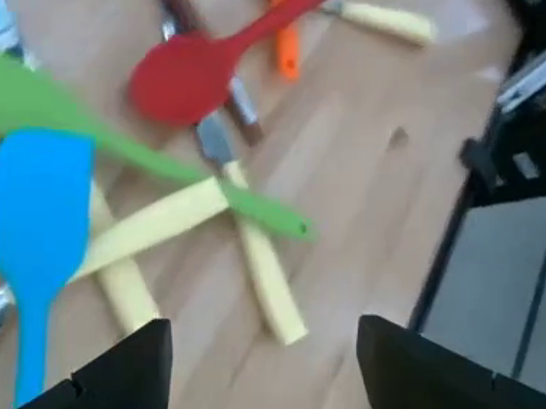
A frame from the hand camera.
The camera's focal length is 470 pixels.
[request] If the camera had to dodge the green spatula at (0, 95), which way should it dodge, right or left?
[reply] Right.
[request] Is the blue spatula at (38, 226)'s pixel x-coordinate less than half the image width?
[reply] Yes.
